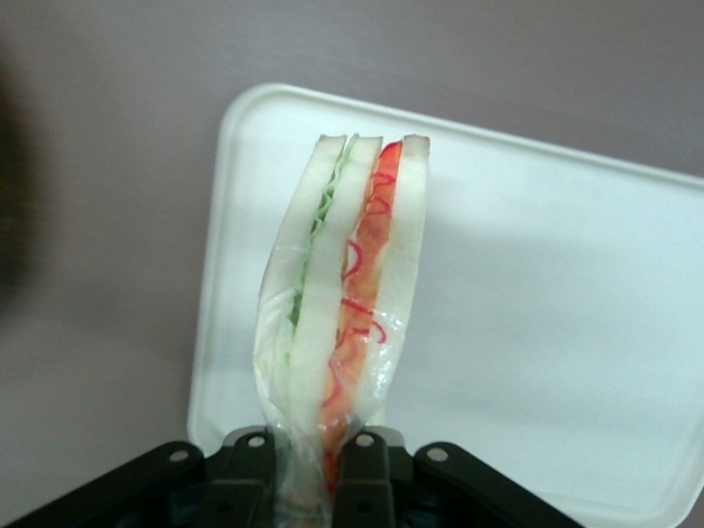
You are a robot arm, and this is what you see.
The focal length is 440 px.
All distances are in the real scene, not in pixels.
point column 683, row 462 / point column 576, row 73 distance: 293mm
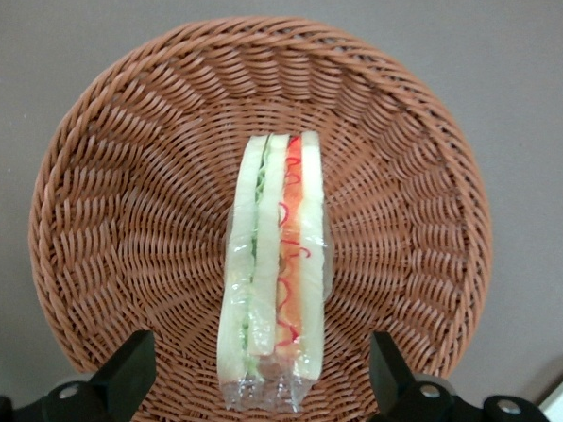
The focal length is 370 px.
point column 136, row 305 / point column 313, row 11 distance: 255mm
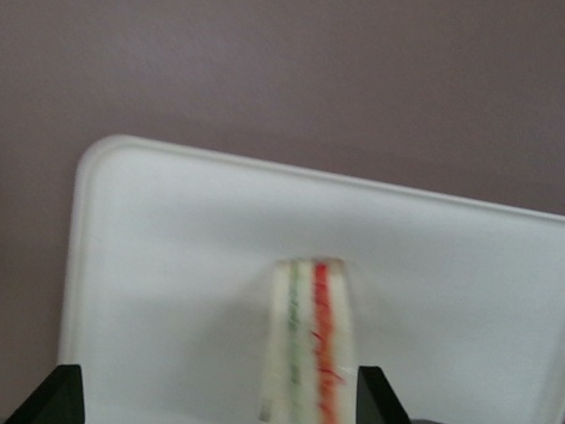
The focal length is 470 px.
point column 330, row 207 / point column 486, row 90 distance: 131mm
